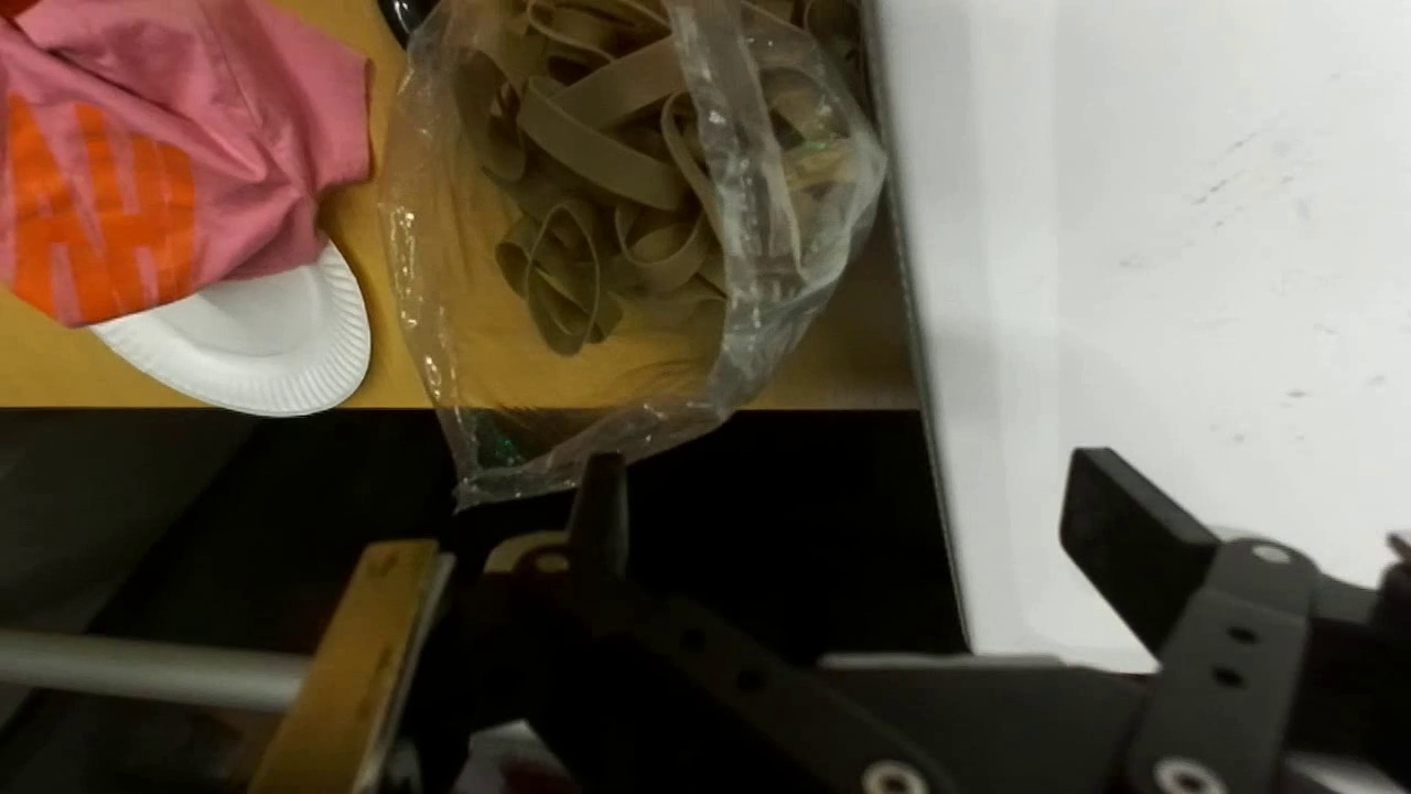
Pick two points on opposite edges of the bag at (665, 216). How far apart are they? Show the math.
True size ≈ 13.5 cm
Edges: (389, 264), (883, 179)
Size in pixels = sqrt((883 - 389)^2 + (264 - 179)^2) = 501 px
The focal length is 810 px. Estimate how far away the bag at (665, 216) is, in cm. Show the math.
Distance = focal length * true size / size in pixels = 810 * 13.5 / 501 = 21.8 cm
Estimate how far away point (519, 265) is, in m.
0.266
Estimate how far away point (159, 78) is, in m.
0.368
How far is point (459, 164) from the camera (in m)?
0.245
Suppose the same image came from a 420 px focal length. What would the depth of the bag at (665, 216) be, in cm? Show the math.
Distance = focal length * true size / size in pixels = 420 * 13.5 / 501 = 11.3 cm
